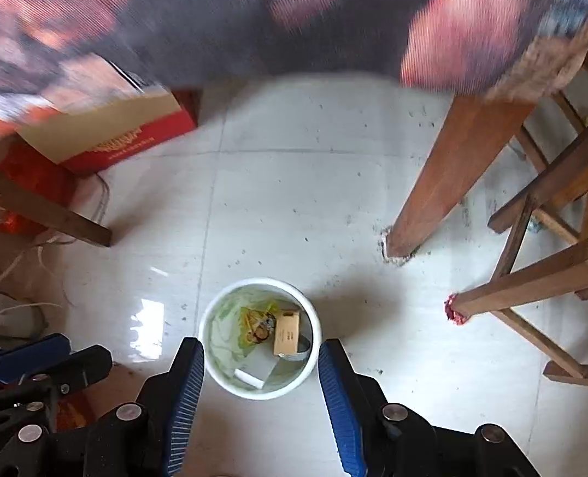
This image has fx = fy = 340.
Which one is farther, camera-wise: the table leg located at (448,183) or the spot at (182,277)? the spot at (182,277)
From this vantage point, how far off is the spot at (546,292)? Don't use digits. twelve inches
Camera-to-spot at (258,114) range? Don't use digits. thirty-one inches
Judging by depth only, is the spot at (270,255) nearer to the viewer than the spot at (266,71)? no
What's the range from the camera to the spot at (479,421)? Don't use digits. twenty-two inches
